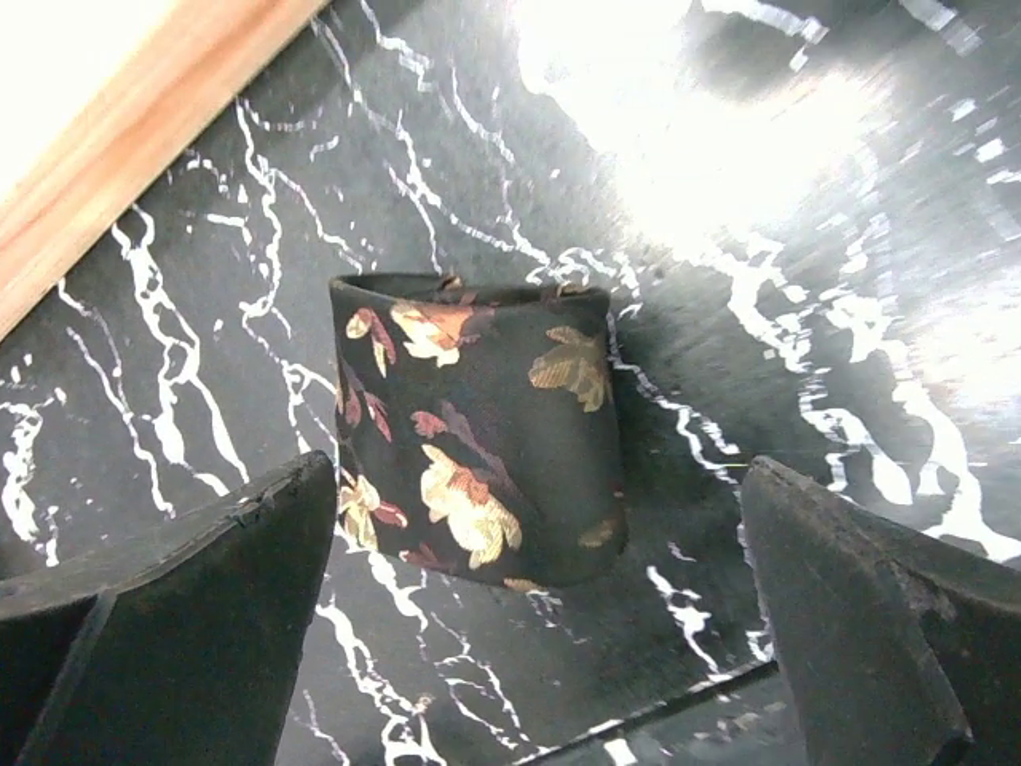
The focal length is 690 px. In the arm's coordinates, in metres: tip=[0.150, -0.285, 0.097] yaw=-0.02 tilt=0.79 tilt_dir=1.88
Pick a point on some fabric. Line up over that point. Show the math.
Fabric: pixel (477, 414)
Going straight down, the gripper lands at: (572, 445)
Offset right in the image ≈ -0.023 m
Offset up in the image ≈ 0.009 m
Image right, in the arm's axes = (cos(yaw), sin(yaw)) = (cos(-0.02), sin(-0.02)) = (1.000, -0.020)
Image up, in the arm's axes = (-sin(yaw), cos(yaw)) = (0.020, 1.000)
Move = offset right × image right + offset up × image up = -0.023 × (1.000, -0.020) + 0.009 × (0.020, 1.000) = (-0.023, 0.009) m
Target = tip + move = (0.150, -0.285) + (-0.023, 0.009) = (0.127, -0.276) m
Distance to move = √((-0.023)² + 0.009²) = 0.025 m
Lined up before the move (within 0.02 m)? 0.025 ≥ 0.02, so no
